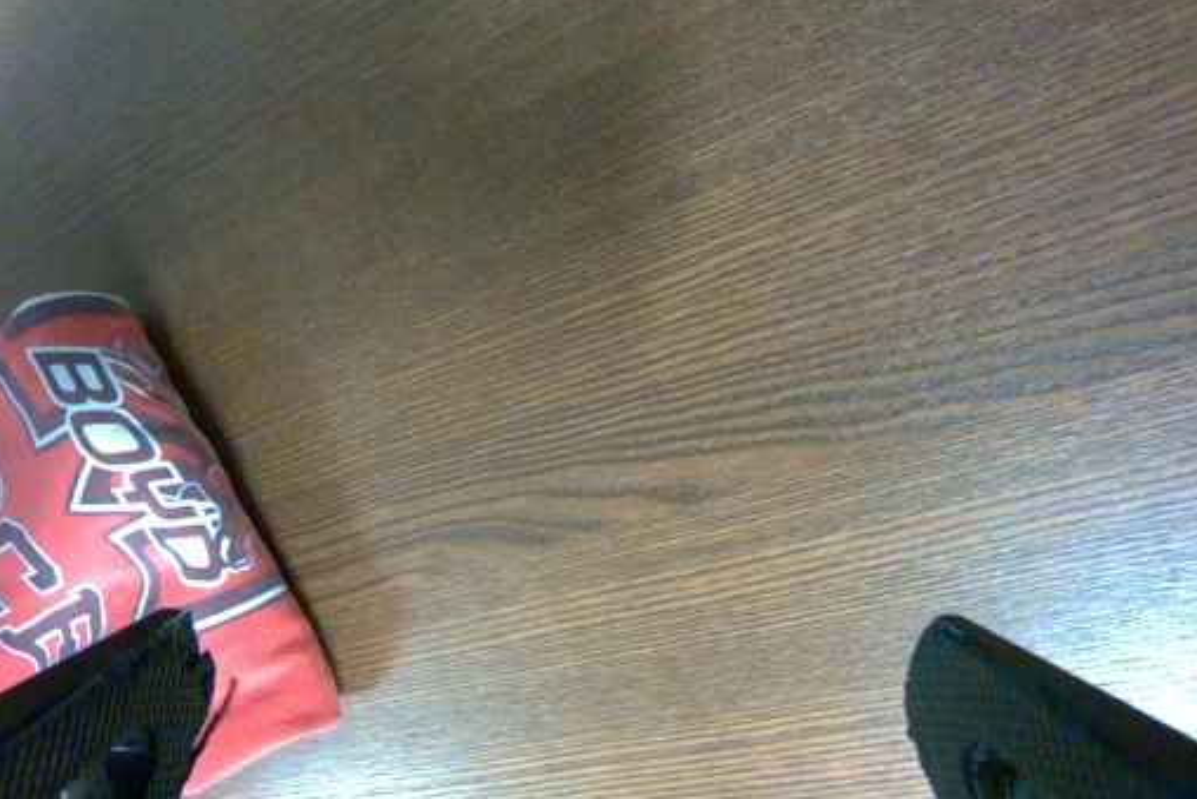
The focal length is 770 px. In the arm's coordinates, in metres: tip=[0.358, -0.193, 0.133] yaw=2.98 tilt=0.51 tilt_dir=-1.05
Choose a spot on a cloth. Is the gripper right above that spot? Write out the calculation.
Cloth: at (27, 514)
Going straight down, the gripper lands at: (717, 472)
Gap right in the image ≈ -0.227 m
Gap up in the image ≈ -0.021 m
Image right, in the arm's axes = (cos(yaw), sin(yaw)) = (cos(2.98), sin(2.98)) = (-0.987, 0.161)
Image up, in the arm's axes = (-sin(yaw), cos(yaw)) = (-0.161, -0.987)
Move = gap right × image right + gap up × image up = -0.227 × (-0.987, 0.161) + (-0.021) × (-0.161, -0.987) = (0.227, -0.016) m
Target = tip + move = (0.358, -0.193) + (0.227, -0.016) = (0.585, -0.209) m
Length of the move = √(0.227² + (-0.016)²) = 0.228 m
Lined up (within 0.02 m)? 0.228 ≥ 0.02, so no
